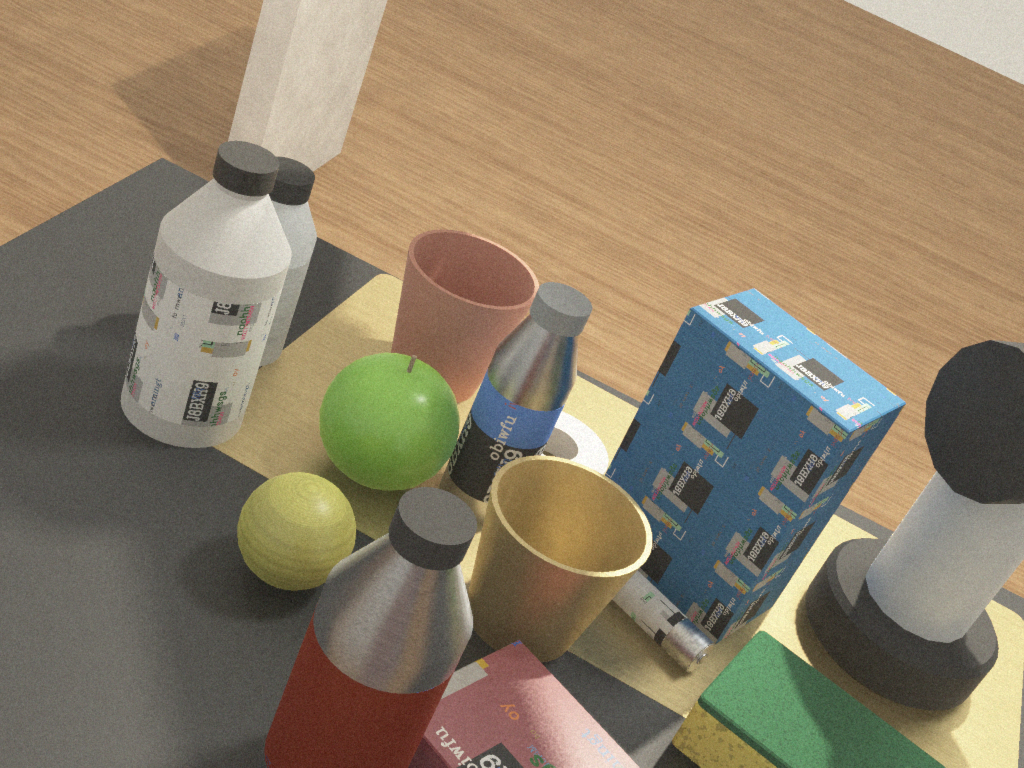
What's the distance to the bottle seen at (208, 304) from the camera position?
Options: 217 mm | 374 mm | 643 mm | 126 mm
643 mm
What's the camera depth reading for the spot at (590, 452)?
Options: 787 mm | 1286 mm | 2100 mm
787 mm
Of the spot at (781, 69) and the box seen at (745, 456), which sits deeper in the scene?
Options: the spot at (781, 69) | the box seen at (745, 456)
the spot at (781, 69)
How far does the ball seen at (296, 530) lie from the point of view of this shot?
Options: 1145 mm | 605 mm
605 mm
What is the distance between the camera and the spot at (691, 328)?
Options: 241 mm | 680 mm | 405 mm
680 mm
